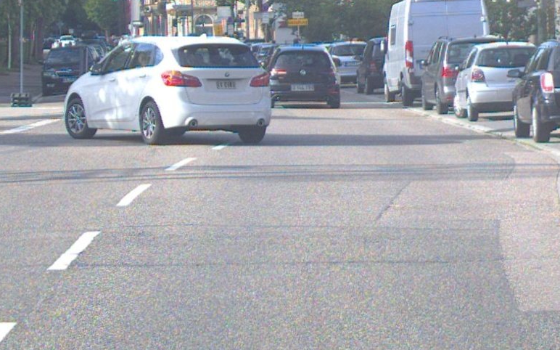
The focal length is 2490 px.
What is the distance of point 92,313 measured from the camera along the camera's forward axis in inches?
553

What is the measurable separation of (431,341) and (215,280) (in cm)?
318

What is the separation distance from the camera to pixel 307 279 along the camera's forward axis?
15773 mm

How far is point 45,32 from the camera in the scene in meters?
59.2

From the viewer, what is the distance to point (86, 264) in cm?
1681

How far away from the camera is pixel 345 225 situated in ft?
64.3

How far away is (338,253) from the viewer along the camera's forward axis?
17228mm

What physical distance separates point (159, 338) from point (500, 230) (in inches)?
253

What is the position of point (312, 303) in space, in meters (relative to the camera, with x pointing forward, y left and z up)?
(14.42, -0.19, -0.74)

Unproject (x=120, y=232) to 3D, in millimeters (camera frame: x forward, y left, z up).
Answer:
(19667, 1254, -443)

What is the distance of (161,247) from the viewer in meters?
17.9

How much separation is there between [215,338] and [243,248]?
4.93 meters

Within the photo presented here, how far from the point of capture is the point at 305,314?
13787mm

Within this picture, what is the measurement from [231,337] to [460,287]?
2.49m

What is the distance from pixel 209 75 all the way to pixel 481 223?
52.2 ft

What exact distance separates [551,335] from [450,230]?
602 cm

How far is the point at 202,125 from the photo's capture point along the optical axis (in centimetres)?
3515

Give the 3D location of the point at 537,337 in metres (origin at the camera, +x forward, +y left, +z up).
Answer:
(12.78, -1.33, -0.83)
